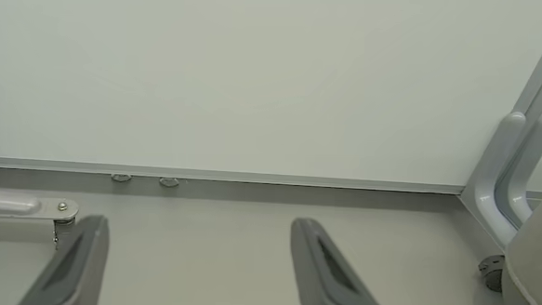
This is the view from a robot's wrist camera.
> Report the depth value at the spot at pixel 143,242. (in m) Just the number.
0.743
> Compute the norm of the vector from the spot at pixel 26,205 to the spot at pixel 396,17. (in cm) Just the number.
62.9
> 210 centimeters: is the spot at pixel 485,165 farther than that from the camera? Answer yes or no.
No
